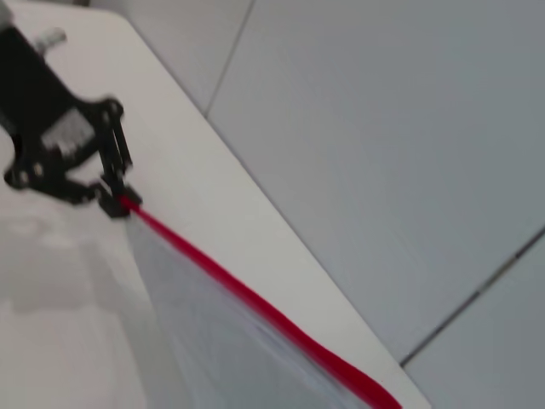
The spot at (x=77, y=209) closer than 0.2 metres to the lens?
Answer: nope
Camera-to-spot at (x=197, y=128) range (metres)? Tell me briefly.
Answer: Close to 0.636 metres.
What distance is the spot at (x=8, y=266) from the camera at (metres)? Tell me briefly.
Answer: That's 0.387 metres.
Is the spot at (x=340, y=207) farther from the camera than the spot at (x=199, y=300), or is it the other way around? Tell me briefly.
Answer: The spot at (x=340, y=207) is further away.
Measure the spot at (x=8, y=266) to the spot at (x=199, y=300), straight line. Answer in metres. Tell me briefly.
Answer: That's roughly 0.148 metres.
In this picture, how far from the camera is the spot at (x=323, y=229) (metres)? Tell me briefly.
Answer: It's about 0.541 metres away.
